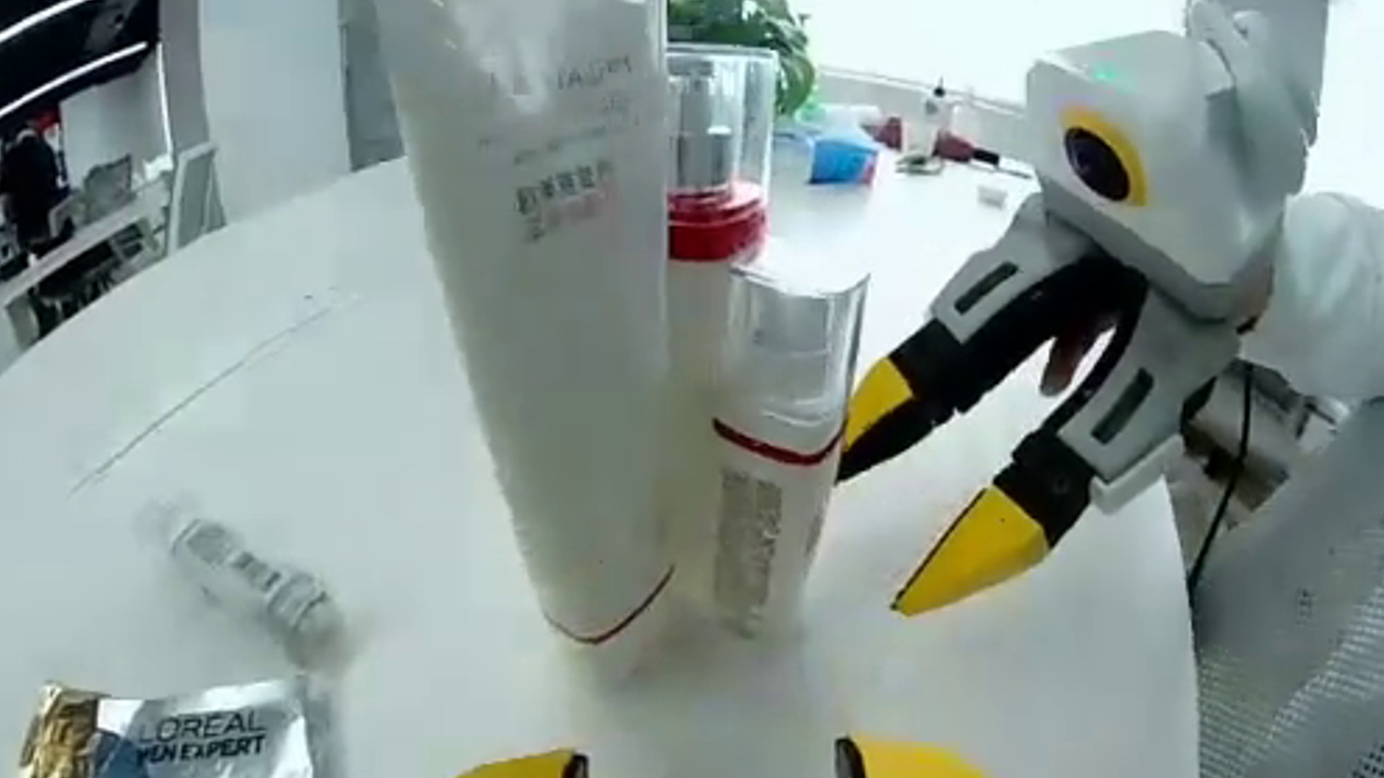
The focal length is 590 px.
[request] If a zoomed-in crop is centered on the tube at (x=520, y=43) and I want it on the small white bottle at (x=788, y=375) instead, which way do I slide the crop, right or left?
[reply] right
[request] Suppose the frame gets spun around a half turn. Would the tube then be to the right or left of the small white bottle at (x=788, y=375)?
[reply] right
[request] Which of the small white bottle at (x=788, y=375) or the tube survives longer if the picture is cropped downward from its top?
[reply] the small white bottle
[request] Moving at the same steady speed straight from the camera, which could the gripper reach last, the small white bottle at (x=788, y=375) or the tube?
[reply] the small white bottle
